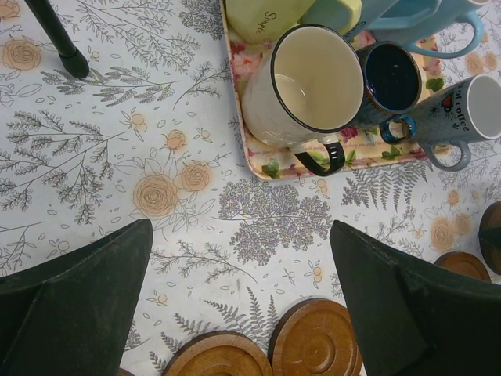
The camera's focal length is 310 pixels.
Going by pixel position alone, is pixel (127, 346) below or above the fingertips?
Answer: below
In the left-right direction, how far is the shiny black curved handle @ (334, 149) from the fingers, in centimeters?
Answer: 7.6 centimeters to the right
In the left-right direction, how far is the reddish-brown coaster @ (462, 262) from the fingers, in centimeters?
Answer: 28.6 centimeters to the right
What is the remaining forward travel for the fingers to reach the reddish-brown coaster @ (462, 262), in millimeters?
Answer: 102 millimeters
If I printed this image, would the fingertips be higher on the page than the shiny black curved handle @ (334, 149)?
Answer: no
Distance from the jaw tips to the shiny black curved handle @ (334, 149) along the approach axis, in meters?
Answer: 0.109 meters
